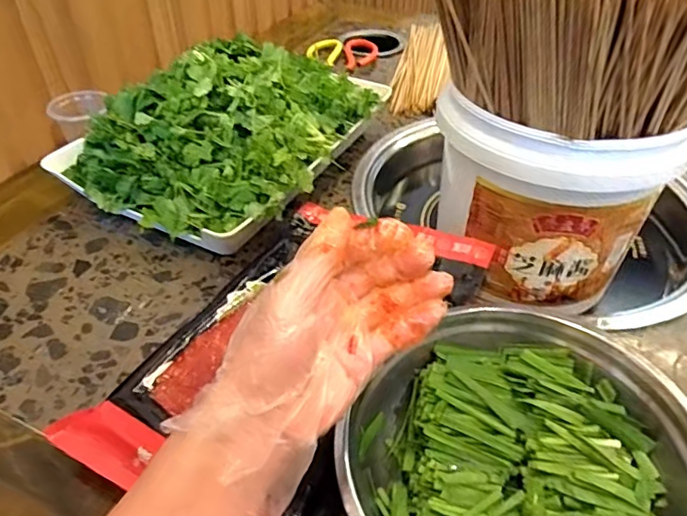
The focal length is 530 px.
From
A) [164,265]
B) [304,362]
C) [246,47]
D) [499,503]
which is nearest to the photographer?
[304,362]

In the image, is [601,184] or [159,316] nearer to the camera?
[601,184]

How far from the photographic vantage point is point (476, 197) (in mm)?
456

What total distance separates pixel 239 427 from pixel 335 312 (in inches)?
3.20

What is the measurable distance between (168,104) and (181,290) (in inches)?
6.77

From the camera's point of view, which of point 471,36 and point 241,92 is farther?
point 241,92

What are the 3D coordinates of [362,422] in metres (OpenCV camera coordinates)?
(0.012, 0.105, 0.339)

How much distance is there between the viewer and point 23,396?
0.381 meters

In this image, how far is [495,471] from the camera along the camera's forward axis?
1.075 feet

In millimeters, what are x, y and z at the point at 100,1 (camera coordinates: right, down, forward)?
(-278, -293, 607)

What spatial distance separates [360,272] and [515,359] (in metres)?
0.149

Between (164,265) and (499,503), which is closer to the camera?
(499,503)

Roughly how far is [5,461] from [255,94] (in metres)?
0.363

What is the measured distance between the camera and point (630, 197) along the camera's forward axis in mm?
413

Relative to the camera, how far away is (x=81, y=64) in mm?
624

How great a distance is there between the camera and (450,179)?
0.493 metres

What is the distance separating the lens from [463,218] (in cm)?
48.5

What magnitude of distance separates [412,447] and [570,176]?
0.737 feet

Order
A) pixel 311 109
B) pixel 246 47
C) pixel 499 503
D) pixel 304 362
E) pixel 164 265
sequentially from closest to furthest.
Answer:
pixel 304 362 → pixel 499 503 → pixel 164 265 → pixel 311 109 → pixel 246 47

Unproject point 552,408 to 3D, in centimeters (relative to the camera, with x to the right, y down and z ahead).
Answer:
(13.6, 9.8, 34.6)

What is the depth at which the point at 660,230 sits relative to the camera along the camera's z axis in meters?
0.593

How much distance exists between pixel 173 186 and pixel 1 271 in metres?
0.171

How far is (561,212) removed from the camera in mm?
422
